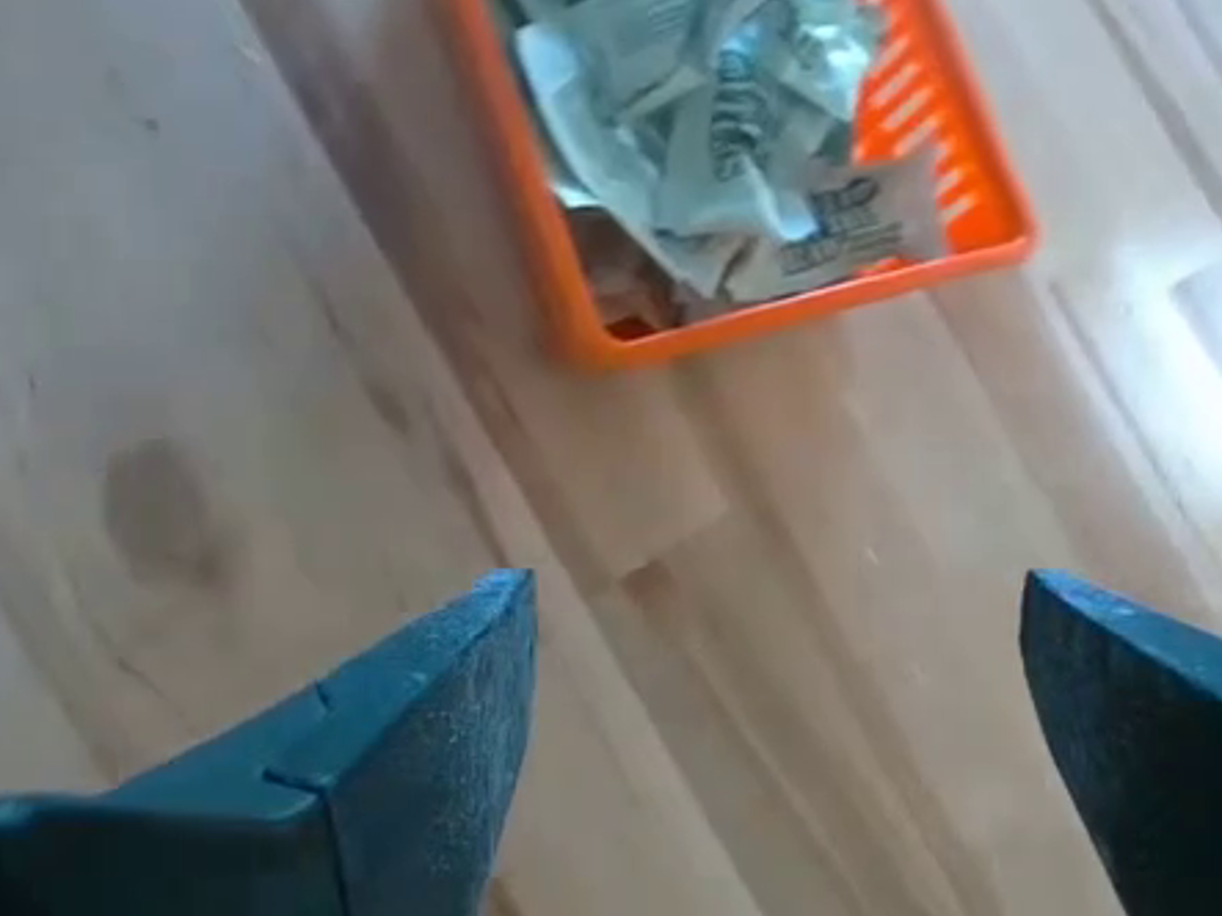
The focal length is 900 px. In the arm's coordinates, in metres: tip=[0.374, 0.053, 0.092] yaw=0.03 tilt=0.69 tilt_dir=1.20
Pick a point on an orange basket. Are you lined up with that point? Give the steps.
Orange basket: pixel (922, 103)
Going straight down, the gripper lands at: (607, 647)
Gap right in the image: about 0.061 m
Gap up in the image: about 0.124 m
Image right, in the arm's axes = (cos(yaw), sin(yaw)) = (cos(0.03), sin(0.03)) = (1.000, 0.030)
Image up, in the arm's axes = (-sin(yaw), cos(yaw)) = (-0.030, 1.000)
Move = gap right * image right + gap up * image up = 0.061 * (1.000, 0.030) + 0.124 * (-0.030, 1.000) = (0.057, 0.126) m
New position = tip + move = (0.374, 0.053) + (0.057, 0.126) = (0.431, 0.179) m
Length of the move = sqrt(0.057^2 + 0.126^2) = 0.138 m
Lined up (within 0.02 m)? 0.138 >= 0.02, so no
